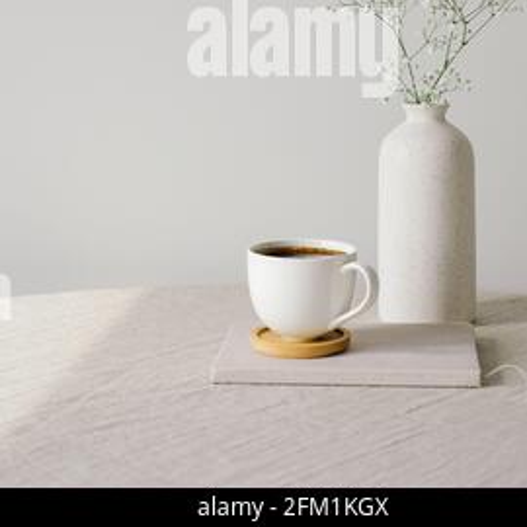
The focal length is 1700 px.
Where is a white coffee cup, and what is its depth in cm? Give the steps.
Pixel: (307, 285)
Opposite edges: (248, 282), (377, 289)
Apparent size = sqrt((377 - 248)^2 + (289 - 282)^2) = 129 px
True size ≈ 10.7 cm
Distance = focal length * true size / apparent size = 1700 * 10.7 / 129 = 141.0 cm
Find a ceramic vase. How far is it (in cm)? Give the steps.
Pixel: (426, 221)
Opposite edges: (426, 106), (428, 321)
Apparent size = sqrt((428 - 426)^2 + (321 - 106)^2) = 215 px
True size ≈ 19.7 cm
Distance = focal length * true size / apparent size = 1700 * 19.7 / 215 = 155.8 cm
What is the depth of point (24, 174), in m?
2.077
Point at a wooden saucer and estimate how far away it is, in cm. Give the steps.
Pixel: (299, 348)
Opposite edges: (250, 342), (348, 344)
Apparent size = sqrt((348 - 250)^2 + (344 - 342)^2) = 98 px
True size ≈ 8.2 cm
Distance = focal length * true size / apparent size = 1700 * 8.2 / 98 = 142.2 cm
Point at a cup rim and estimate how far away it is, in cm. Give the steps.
Pixel: (305, 243)
Opposite edges: (248, 248), (356, 250)
Apparent size = sqrt((356 - 248)^2 + (250 - 248)^2) = 108 px
True size ≈ 9.3 cm
Distance = focal length * true size / apparent size = 1700 * 9.3 / 108 = 146.4 cm
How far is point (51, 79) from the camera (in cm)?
206.4
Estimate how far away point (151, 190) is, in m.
2.051
